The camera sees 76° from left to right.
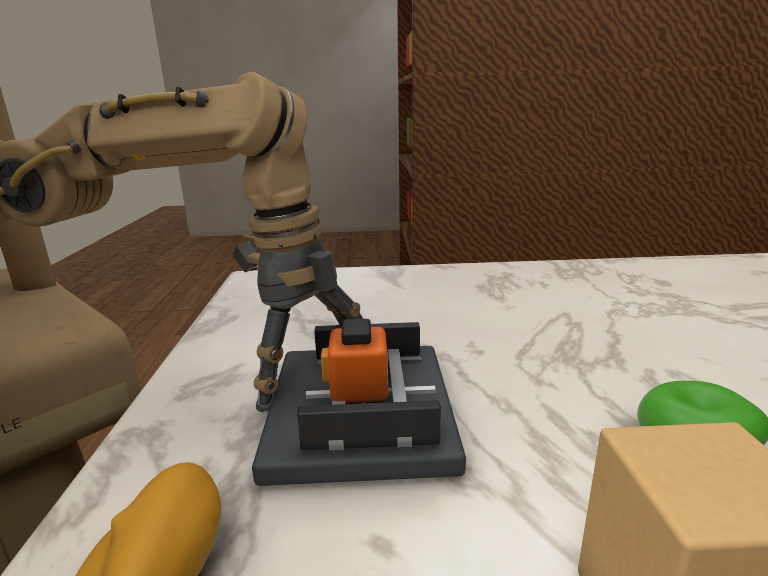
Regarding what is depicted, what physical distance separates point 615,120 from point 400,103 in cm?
146.9

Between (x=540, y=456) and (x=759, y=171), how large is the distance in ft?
10.197

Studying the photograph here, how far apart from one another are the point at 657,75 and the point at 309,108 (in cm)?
301.4

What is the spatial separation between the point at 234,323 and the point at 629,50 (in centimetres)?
260.7

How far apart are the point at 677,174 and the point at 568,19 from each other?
1.030 metres

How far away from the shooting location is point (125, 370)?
1.975ft

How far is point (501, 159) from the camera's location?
2606 millimetres

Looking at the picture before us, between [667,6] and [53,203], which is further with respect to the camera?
[667,6]

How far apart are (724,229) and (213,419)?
10.476 ft

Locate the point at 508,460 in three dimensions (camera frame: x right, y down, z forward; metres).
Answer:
(0.099, 0.136, 0.386)

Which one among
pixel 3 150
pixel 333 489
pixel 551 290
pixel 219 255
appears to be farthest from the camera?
pixel 219 255

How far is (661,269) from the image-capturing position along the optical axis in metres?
0.802

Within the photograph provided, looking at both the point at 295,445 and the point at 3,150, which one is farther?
the point at 3,150

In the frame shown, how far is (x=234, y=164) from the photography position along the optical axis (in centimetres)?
472.7

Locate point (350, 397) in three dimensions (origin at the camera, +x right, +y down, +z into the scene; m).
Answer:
(-0.028, 0.093, 0.414)

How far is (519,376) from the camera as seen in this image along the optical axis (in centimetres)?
50.3

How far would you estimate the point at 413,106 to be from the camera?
2493mm

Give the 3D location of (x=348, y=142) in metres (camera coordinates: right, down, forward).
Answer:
(-0.342, -1.400, 4.699)

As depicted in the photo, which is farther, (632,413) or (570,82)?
(570,82)

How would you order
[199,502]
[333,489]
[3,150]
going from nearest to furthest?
[199,502]
[333,489]
[3,150]

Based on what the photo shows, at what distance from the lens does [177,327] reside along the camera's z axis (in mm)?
2935

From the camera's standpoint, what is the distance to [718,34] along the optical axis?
2.434 m

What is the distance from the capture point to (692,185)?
270.1 centimetres
